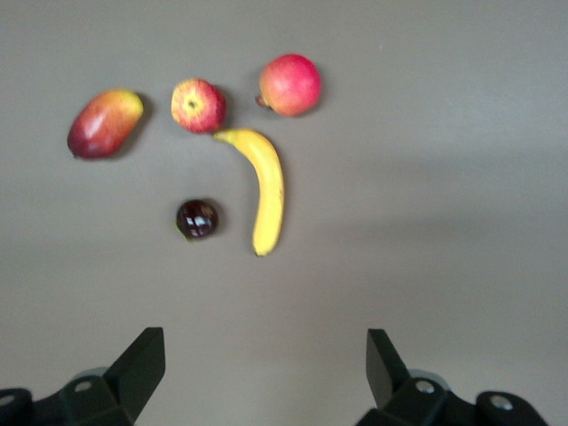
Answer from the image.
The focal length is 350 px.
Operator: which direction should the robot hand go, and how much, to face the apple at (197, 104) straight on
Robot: left: 10.3 cm; up: 18.0 cm
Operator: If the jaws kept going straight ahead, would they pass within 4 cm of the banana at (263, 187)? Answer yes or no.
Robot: no
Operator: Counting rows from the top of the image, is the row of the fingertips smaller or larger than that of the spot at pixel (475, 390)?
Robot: smaller
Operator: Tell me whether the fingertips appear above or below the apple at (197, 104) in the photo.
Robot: below
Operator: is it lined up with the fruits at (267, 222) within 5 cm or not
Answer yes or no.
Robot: yes
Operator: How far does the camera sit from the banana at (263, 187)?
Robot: 48.2 cm
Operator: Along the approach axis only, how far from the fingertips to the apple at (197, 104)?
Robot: 28.7 cm
